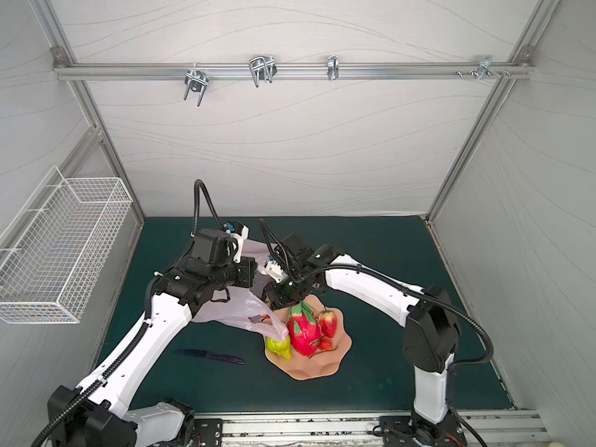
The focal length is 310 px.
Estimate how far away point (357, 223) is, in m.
1.261
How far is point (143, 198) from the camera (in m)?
1.194
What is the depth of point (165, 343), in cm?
49.0
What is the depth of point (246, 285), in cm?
68.2
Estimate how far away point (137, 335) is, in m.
0.453
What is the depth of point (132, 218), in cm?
123.5
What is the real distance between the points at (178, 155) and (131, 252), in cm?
42.3
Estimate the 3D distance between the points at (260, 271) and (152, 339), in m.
0.391
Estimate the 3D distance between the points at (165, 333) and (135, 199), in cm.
85.9
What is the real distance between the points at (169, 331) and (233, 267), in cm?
22.1
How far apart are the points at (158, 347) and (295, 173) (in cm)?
79.4
